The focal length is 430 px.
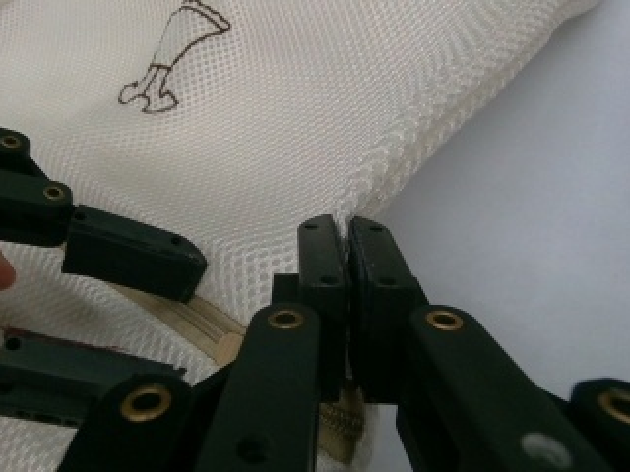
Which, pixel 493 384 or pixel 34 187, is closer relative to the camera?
pixel 493 384

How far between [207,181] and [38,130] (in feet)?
0.376

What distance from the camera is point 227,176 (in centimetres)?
19.7

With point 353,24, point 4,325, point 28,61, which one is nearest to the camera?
point 4,325

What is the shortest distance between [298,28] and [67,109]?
0.459 ft

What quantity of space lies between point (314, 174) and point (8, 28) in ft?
0.866

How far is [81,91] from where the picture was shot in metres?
0.249

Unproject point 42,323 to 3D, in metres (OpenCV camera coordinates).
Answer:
(-0.095, 0.031, 0.146)

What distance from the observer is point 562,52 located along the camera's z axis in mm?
209

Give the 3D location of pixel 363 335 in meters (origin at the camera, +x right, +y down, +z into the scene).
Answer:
(0.009, 0.018, 0.078)

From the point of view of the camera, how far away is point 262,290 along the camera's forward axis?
0.130m

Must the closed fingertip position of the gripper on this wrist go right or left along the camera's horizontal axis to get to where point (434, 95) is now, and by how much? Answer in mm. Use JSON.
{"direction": "right", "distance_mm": 33}

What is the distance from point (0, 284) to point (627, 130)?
9.96 inches

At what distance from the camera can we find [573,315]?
0.144m

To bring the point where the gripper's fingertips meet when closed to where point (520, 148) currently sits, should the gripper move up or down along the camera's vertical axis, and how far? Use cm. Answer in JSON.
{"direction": "up", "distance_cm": 4.3}

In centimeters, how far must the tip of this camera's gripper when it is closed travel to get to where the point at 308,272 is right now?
3.1

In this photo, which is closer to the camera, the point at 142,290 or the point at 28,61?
the point at 142,290

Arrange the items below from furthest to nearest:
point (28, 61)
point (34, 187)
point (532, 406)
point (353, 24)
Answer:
point (28, 61), point (353, 24), point (34, 187), point (532, 406)

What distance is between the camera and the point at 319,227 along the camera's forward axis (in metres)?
0.103

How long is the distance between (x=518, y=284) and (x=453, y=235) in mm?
29

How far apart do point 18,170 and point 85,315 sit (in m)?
0.054

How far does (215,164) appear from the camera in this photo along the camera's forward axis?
20.3cm

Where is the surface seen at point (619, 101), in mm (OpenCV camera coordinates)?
(133, -59, 189)

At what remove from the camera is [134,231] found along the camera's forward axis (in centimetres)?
12.0

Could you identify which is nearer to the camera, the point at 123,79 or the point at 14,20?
the point at 123,79

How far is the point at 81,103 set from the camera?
24.3 centimetres

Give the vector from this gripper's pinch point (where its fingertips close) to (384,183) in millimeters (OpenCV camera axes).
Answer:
(15, -22, 13)
